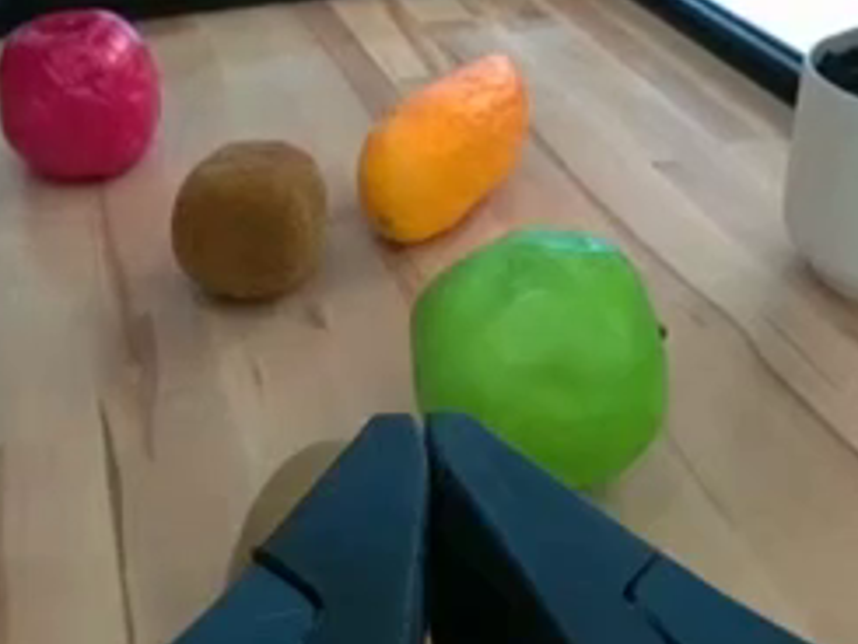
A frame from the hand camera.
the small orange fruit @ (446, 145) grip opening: 5 cm
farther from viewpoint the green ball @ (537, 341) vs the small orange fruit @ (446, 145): The small orange fruit
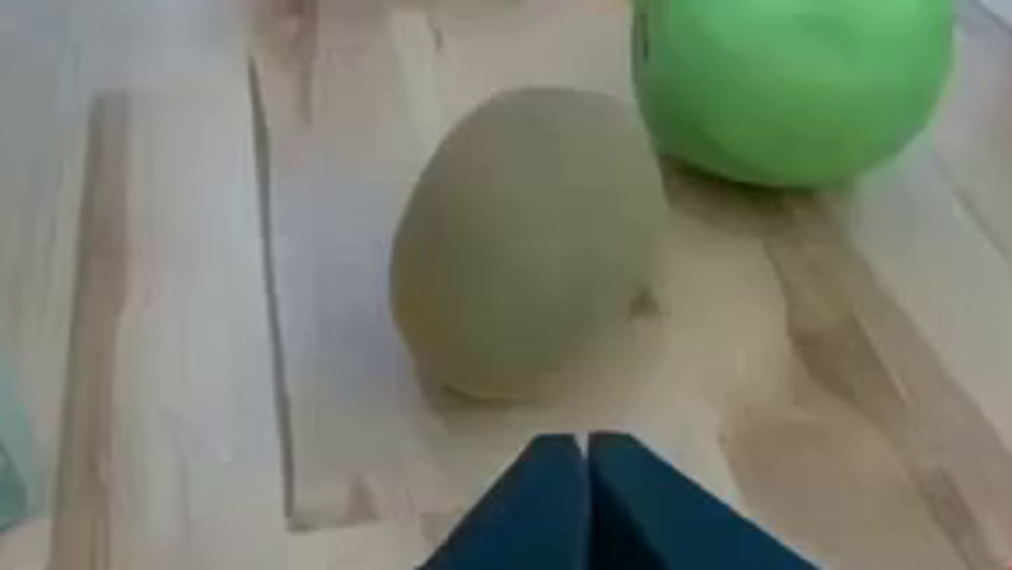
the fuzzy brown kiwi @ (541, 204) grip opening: 5 cm
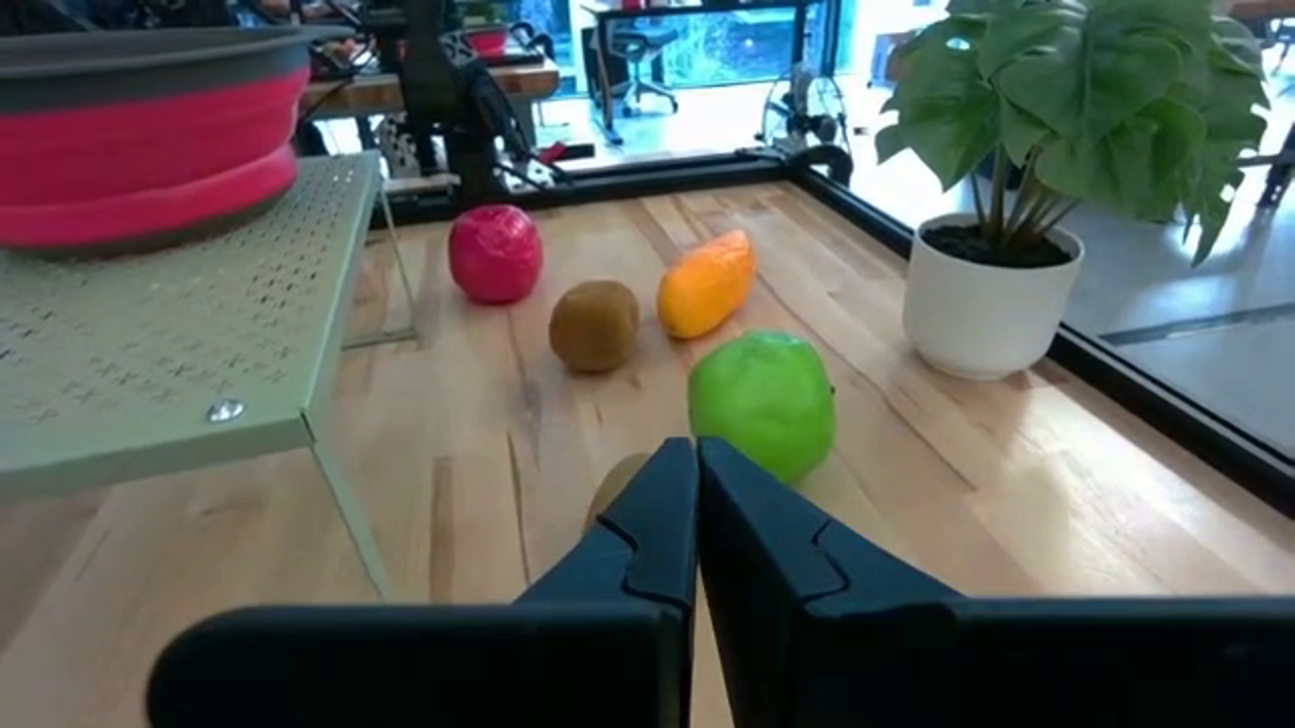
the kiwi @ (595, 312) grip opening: 6 cm
